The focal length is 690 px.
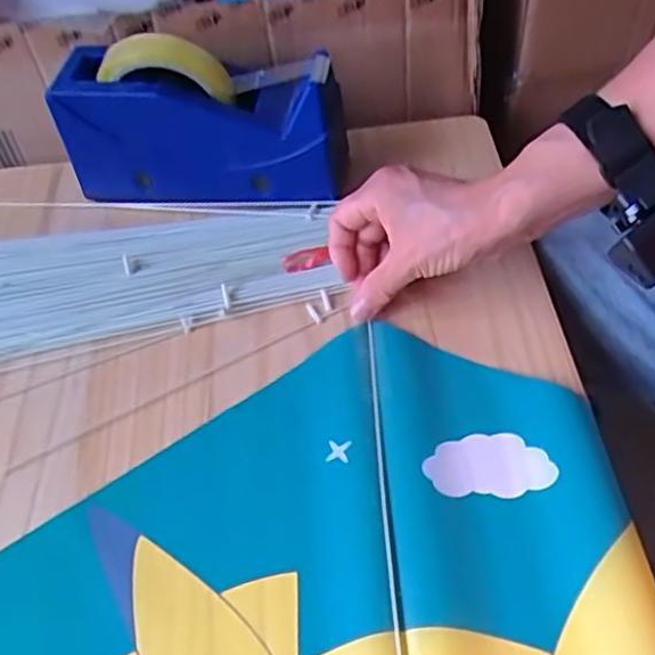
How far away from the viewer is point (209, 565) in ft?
1.205

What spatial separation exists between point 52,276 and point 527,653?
39.3 cm

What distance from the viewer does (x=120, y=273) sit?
1.629 ft

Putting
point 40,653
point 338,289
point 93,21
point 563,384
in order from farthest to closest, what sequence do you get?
1. point 93,21
2. point 338,289
3. point 563,384
4. point 40,653

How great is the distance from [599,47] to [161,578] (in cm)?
53.3

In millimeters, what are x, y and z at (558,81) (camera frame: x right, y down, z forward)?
(203, -216, 606)

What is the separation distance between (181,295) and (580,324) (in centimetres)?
27.8

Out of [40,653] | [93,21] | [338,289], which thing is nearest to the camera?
[40,653]

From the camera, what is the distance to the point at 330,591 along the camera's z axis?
1.164 ft

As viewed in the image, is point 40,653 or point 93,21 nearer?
point 40,653

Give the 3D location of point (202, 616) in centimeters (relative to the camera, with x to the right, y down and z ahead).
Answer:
(-6.3, 14.7, 35.2)

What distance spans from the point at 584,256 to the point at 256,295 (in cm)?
22.6

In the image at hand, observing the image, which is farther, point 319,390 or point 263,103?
point 263,103

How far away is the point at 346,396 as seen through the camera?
0.418 meters

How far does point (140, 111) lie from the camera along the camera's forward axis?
492 mm

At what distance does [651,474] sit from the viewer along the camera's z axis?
87.6 cm

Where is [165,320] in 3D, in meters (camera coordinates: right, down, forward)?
(-0.110, -0.005, 0.471)

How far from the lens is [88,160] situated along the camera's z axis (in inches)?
20.69

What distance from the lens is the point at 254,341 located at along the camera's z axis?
17.89 inches

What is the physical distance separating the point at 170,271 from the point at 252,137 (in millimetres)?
112

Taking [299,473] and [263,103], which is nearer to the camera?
[299,473]

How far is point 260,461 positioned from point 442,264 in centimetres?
15.6

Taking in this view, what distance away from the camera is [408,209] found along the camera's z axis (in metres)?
0.404
